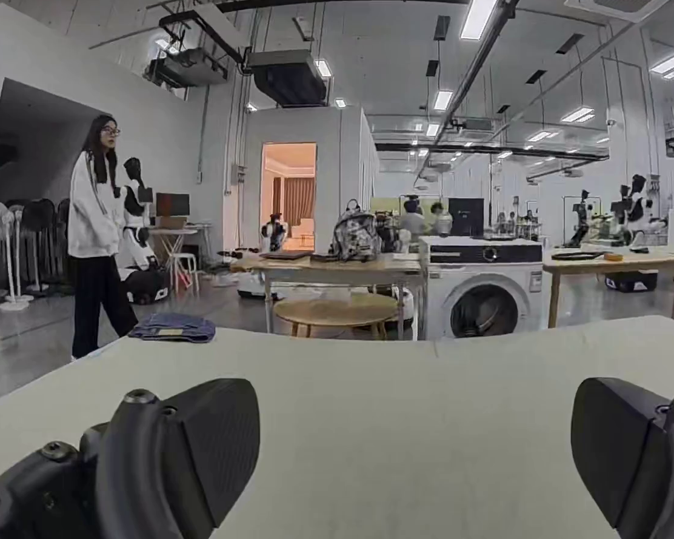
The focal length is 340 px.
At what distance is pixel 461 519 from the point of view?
38.9 centimetres

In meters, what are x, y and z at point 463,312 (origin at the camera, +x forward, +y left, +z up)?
(1.638, -0.623, -0.227)

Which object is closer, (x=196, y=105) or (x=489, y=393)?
(x=489, y=393)

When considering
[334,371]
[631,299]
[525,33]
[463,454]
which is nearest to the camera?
[463,454]

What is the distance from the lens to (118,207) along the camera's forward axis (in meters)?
3.285

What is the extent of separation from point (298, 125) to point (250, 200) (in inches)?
68.50

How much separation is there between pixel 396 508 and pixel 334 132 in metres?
6.596

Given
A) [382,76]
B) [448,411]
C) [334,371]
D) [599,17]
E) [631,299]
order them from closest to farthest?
[448,411], [334,371], [631,299], [599,17], [382,76]

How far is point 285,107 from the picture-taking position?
251.69 inches

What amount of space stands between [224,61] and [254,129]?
150.4 cm

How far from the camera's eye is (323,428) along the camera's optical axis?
65.0 centimetres

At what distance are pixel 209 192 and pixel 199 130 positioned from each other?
1.210 metres

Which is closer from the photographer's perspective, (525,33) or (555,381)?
(555,381)

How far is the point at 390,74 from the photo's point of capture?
8.459m

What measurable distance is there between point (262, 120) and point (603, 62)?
738.8 cm

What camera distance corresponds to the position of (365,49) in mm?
7401

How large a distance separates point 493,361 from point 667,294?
4175 mm

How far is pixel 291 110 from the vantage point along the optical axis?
6385 millimetres

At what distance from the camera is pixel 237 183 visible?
645.5 centimetres

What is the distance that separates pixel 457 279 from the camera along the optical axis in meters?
1.565

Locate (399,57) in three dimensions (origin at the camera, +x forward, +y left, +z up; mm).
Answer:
(7681, -1438, 5454)

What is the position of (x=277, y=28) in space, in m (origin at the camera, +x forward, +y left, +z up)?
(6.522, 1.607, 5.320)

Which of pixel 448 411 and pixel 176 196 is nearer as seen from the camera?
pixel 448 411
